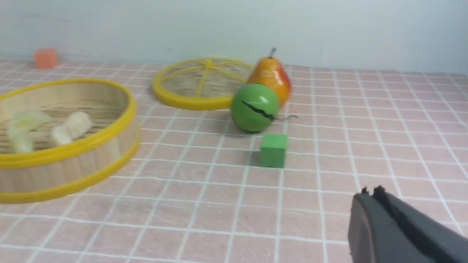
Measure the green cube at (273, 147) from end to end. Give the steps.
Actual size ≈ 4.5 cm
Edges: (272, 167), (274, 134)
Size in the image = √((274 - 272)² + (167 - 134)²) = 33 px
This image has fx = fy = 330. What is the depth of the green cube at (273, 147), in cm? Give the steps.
Distance from the camera = focal length × actual size / size in the image = 330 × 4.5 / 33 = 45.0 cm
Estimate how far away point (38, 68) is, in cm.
75.5
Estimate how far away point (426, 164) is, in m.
0.448
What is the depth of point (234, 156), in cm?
47.1
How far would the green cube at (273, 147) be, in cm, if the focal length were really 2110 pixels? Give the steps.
Distance from the camera = focal length × actual size / size in the image = 2110 × 4.5 / 33 = 287.7 cm
